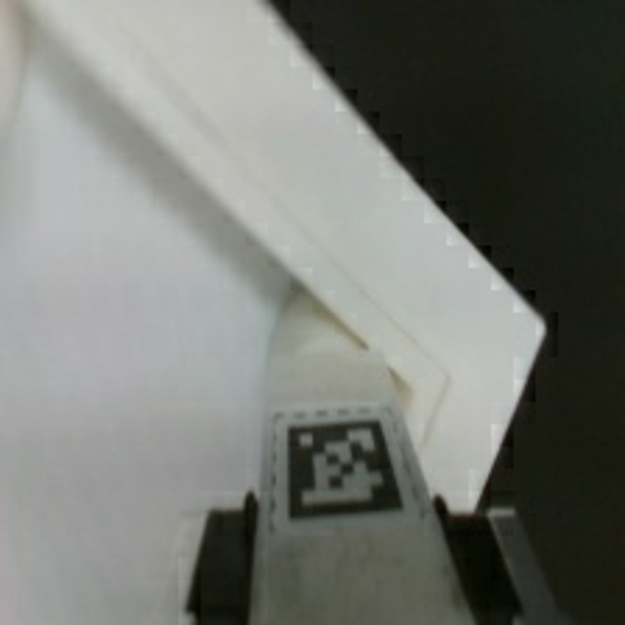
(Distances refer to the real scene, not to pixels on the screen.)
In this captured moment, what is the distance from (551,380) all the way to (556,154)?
4.5 centimetres

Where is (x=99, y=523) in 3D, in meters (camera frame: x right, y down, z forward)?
(-0.074, 0.041, 0.150)

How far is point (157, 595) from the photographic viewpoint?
15.6cm

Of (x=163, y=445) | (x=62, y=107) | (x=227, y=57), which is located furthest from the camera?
(x=163, y=445)

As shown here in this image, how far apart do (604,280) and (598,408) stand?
0.091 ft

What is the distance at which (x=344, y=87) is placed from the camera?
13.4 centimetres

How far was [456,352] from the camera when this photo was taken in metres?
0.122

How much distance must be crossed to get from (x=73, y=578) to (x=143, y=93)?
10.4 cm

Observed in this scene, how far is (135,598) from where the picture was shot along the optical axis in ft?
0.511

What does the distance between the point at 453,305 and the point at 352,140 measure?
0.038 metres

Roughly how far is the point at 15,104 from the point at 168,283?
5.0cm

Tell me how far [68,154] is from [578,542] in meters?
0.194

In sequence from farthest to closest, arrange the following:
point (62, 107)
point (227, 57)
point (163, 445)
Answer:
point (163, 445) → point (62, 107) → point (227, 57)

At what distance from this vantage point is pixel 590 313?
15.5 centimetres

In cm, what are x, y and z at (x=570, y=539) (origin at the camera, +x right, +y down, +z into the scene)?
(9.8, 5.0, 17.1)

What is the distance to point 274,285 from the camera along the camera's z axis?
0.141 meters

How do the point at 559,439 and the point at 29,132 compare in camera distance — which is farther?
the point at 559,439

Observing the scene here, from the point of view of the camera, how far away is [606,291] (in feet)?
0.505

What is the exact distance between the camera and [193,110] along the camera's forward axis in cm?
10.5

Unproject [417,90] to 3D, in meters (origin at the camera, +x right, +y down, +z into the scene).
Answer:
(0.031, -0.038, 0.136)

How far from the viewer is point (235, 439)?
0.149 metres

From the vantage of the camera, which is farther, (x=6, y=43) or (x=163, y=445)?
(x=163, y=445)

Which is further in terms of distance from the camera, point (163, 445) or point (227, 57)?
point (163, 445)
